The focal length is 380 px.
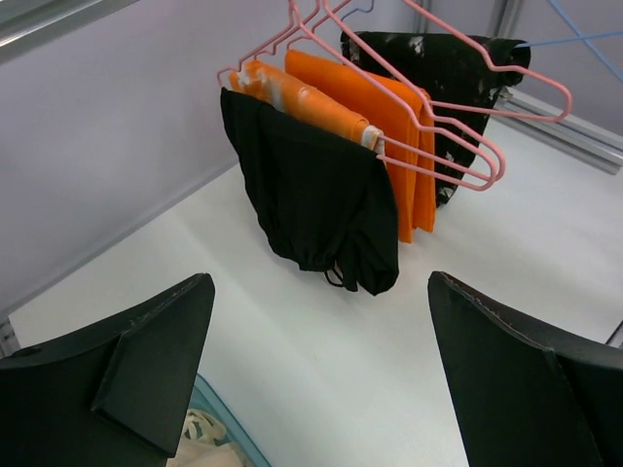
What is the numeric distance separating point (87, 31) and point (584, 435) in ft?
2.17

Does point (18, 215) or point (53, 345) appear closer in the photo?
point (53, 345)

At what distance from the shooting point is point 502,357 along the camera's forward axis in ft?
0.29

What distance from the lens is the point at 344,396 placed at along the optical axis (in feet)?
1.77

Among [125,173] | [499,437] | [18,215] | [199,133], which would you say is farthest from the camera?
[199,133]

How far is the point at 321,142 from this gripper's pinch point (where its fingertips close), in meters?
0.29

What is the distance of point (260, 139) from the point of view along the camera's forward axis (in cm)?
48.5

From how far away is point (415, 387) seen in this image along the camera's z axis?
536 millimetres

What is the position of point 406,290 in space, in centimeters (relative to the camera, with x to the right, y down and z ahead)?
(14.7, 9.2, 62.0)

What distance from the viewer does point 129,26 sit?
550 mm

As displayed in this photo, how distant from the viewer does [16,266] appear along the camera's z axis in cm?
64.3

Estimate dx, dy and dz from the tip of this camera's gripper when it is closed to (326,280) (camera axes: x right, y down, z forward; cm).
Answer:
(1.6, 5.9, 49.4)

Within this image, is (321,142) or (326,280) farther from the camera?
(326,280)

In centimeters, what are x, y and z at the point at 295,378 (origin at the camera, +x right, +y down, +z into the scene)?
(-3.1, 21.3, 55.8)

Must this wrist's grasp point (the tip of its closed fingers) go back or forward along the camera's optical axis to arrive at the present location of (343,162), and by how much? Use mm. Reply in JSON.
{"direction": "forward", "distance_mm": 249}

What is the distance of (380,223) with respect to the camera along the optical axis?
1.406 ft

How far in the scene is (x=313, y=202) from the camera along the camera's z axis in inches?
17.82

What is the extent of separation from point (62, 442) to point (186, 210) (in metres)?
0.73

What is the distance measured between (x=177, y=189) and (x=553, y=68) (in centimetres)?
84.7

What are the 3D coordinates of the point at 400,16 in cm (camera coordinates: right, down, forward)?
(21.1, -54.7, 94.5)

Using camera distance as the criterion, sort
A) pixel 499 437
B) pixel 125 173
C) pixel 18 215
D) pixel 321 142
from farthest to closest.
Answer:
pixel 125 173, pixel 18 215, pixel 321 142, pixel 499 437

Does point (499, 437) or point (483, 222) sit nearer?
point (499, 437)

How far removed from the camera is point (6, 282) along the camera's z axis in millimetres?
648

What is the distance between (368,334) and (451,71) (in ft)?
1.29

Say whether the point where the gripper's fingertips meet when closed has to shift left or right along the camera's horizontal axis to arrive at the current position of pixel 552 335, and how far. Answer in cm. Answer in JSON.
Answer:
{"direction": "right", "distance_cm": 5.2}

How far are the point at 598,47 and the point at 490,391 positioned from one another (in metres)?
0.92

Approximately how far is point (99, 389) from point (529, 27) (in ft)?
3.29
